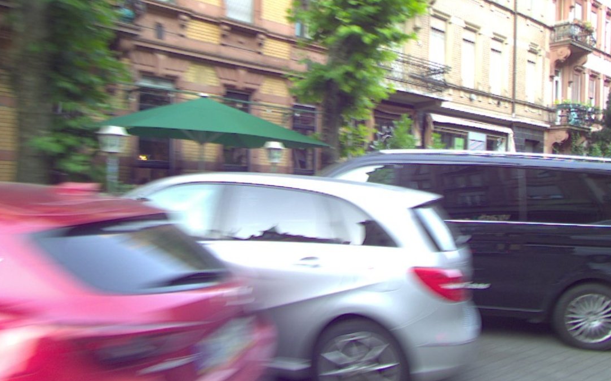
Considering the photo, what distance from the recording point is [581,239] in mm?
5747

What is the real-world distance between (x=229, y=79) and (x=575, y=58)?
20357mm

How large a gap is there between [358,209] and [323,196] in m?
0.28

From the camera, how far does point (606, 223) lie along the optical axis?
619cm

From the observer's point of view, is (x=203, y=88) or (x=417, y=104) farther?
(x=417, y=104)

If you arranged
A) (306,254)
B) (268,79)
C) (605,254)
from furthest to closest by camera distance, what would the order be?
1. (268,79)
2. (605,254)
3. (306,254)

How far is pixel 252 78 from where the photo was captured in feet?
48.3

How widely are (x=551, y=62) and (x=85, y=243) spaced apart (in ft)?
90.3

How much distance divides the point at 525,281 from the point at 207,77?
9946 mm

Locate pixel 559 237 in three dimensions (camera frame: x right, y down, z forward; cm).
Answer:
(249, 45, 570)

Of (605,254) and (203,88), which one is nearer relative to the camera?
(605,254)

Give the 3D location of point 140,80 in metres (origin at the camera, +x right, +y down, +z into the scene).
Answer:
(-3.82, -2.44, 12.71)

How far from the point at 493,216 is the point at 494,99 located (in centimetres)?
1855

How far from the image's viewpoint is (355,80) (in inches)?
430

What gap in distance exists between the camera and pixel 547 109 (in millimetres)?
26238

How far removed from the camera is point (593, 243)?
5.70m

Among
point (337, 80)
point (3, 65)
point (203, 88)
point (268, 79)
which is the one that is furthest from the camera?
point (268, 79)

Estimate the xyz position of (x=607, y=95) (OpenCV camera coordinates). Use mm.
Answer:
(16068, -4857, 31134)

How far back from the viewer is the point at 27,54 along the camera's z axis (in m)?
7.95

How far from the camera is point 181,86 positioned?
13.3 m

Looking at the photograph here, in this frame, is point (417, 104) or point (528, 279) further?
point (417, 104)

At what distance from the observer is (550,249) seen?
5849 millimetres

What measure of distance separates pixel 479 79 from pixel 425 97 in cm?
501
